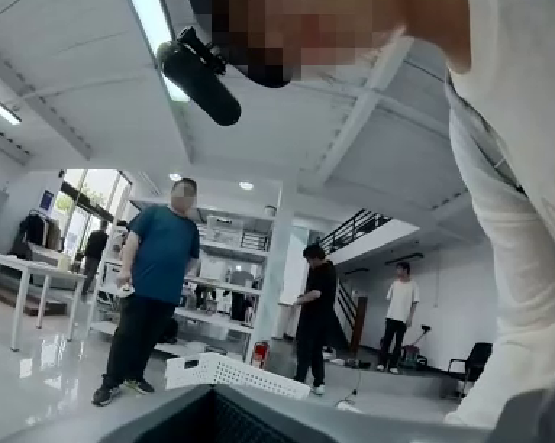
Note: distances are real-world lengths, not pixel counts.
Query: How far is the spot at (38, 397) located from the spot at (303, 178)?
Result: 146in
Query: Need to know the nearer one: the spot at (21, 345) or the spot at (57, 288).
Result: the spot at (21, 345)
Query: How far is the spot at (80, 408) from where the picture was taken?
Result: 23in
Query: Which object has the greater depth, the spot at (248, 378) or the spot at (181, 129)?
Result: the spot at (181, 129)
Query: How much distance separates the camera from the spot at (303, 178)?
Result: 133in
